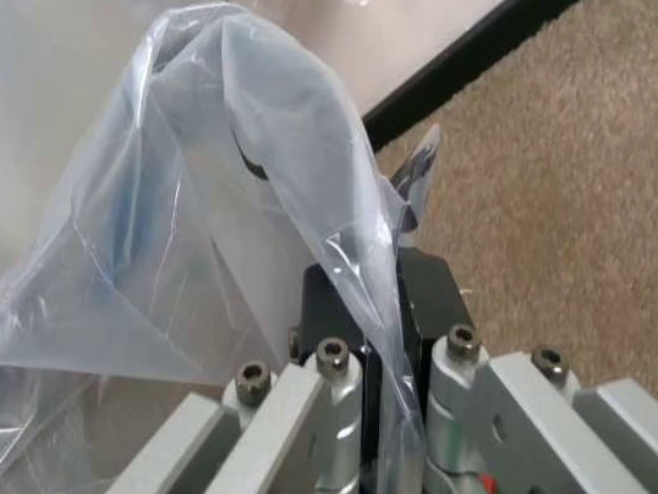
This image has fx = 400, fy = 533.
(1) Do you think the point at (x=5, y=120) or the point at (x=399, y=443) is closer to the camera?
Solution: point at (x=399, y=443)
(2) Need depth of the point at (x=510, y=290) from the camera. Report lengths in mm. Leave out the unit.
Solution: 386
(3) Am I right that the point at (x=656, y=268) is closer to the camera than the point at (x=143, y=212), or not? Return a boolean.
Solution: False
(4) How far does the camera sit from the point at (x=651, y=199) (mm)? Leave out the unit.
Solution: 330
